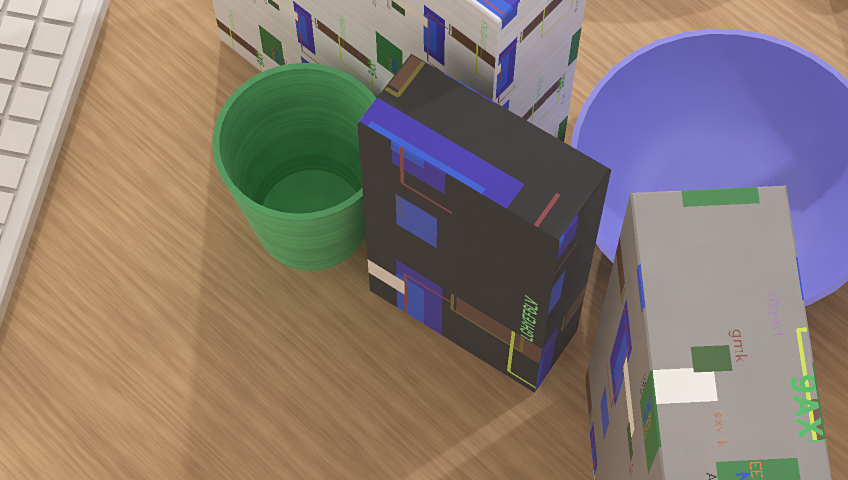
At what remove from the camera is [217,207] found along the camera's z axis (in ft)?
2.79

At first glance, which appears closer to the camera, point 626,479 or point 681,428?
point 681,428

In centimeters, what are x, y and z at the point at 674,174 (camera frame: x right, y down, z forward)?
(12.3, -3.2, 85.2)

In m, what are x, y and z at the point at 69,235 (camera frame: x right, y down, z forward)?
(-0.172, -0.002, 0.844)

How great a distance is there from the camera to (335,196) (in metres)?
0.85

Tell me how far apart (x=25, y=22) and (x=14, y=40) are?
0.45 inches

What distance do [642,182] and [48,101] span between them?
295mm

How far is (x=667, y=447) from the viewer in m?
0.59

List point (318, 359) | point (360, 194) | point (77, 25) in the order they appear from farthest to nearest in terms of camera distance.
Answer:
point (77, 25)
point (318, 359)
point (360, 194)

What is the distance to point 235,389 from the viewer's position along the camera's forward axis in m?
0.81

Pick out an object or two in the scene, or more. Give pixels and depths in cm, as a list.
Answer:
- cup [297, 161]: 84.6 cm

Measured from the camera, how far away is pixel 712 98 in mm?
859

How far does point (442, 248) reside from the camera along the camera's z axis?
73.1cm

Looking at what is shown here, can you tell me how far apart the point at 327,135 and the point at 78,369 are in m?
0.16

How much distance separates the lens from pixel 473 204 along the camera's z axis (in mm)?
675

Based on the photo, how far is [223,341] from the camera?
0.82 meters

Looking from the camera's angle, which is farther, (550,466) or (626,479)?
(550,466)

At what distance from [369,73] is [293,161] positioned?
3.27 inches
